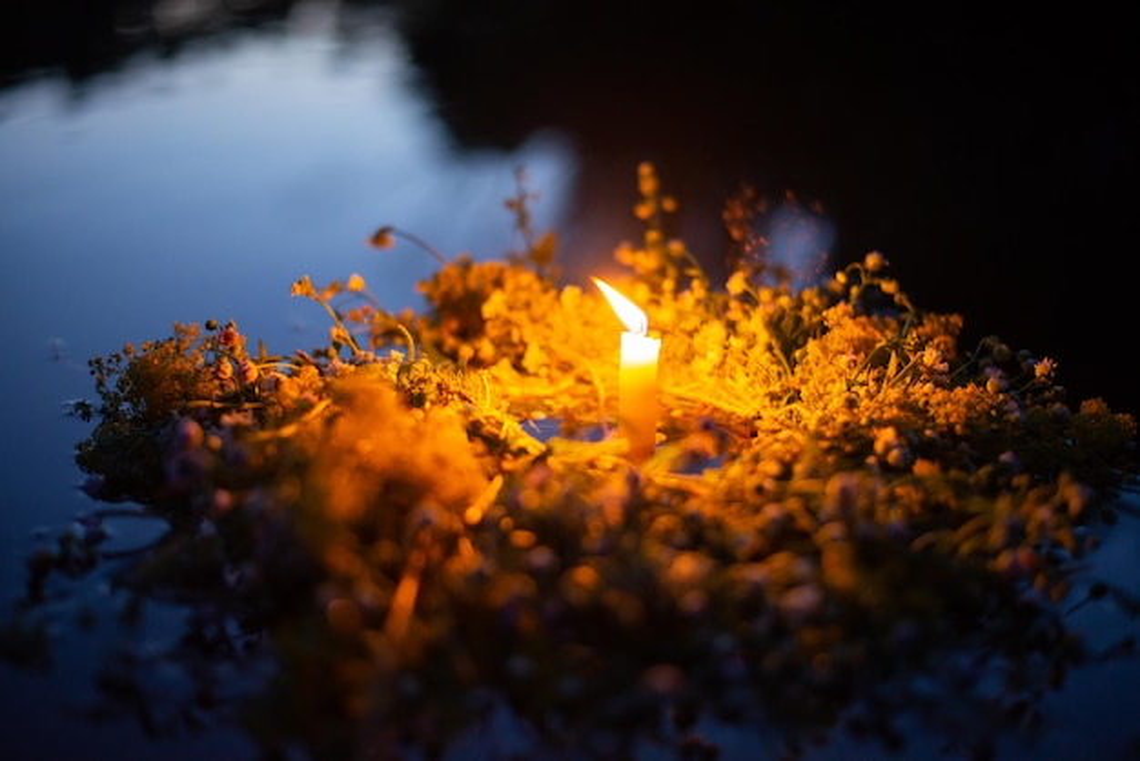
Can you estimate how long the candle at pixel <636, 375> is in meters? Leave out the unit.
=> 0.085
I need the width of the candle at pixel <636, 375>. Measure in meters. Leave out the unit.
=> 0.020
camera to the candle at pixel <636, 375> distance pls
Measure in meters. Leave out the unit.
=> 0.920
